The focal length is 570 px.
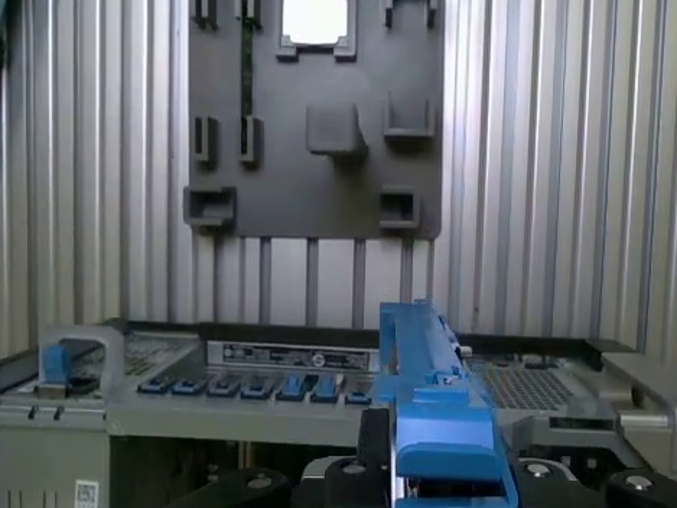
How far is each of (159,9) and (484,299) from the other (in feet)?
1.18

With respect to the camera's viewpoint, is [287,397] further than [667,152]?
No

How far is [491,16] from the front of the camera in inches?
17.67

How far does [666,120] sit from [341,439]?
364 millimetres

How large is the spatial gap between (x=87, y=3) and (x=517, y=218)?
0.40 m

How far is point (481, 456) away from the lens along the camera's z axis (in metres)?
0.10

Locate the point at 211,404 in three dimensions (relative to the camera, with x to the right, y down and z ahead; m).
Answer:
(-0.070, 0.084, 0.322)

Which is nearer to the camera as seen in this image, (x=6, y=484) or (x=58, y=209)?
(x=6, y=484)

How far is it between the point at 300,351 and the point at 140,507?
0.16 m

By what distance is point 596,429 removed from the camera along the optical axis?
310 millimetres

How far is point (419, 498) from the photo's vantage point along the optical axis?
0.320 ft

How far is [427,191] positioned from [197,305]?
21.5 centimetres

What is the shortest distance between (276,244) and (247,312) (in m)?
0.06

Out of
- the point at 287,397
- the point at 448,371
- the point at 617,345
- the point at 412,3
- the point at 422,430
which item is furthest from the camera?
the point at 412,3

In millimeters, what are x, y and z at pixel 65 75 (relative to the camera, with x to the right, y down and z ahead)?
(-225, -148, 483)

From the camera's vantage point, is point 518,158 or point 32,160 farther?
point 32,160

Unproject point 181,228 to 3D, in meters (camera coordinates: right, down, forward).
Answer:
(-0.130, -0.021, 0.482)

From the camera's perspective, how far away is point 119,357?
1.153ft

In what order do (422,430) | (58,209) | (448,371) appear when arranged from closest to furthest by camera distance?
(422,430), (448,371), (58,209)

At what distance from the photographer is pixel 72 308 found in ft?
1.62

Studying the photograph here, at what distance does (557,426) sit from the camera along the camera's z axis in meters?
0.31

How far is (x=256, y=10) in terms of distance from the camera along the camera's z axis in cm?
44.6

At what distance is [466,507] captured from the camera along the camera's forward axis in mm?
92
